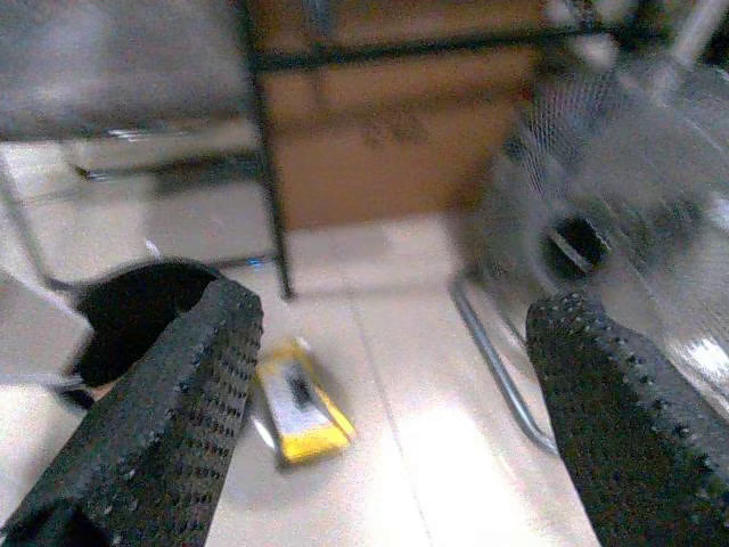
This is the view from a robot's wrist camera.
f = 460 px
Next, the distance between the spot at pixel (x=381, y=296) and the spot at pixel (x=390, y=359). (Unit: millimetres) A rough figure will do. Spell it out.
One hundred forty-seven millimetres.
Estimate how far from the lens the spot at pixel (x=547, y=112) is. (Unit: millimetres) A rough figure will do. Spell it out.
Seven hundred seven millimetres.
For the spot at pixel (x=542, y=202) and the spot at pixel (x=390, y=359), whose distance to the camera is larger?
The spot at pixel (x=390, y=359).
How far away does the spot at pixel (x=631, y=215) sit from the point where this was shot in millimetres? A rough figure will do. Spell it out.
Six hundred twenty-seven millimetres.
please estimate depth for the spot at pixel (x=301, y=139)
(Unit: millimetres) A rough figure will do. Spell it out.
Eight hundred eighty-three millimetres.
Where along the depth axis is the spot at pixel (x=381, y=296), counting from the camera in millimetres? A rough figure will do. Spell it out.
Nine hundred seventy-five millimetres.
